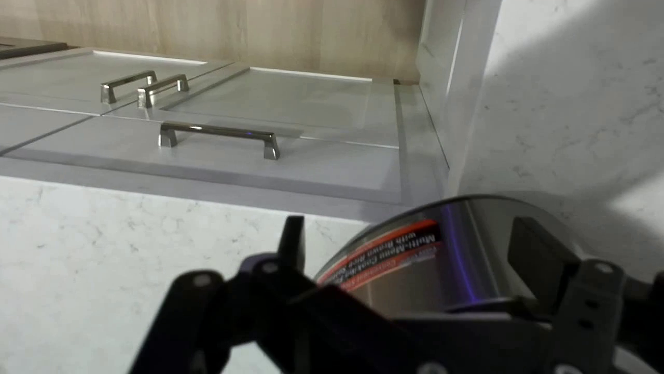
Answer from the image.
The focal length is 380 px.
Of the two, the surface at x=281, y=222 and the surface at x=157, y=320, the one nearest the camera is the surface at x=157, y=320.
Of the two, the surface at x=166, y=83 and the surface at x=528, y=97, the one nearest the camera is the surface at x=528, y=97.
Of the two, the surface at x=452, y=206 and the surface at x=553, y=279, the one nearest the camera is the surface at x=553, y=279.
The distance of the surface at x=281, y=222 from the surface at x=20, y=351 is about 0.372 m.
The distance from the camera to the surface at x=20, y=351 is 0.435 m.
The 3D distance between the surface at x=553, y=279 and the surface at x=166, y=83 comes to 0.704 m.
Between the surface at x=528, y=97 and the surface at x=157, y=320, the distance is 0.251 m.
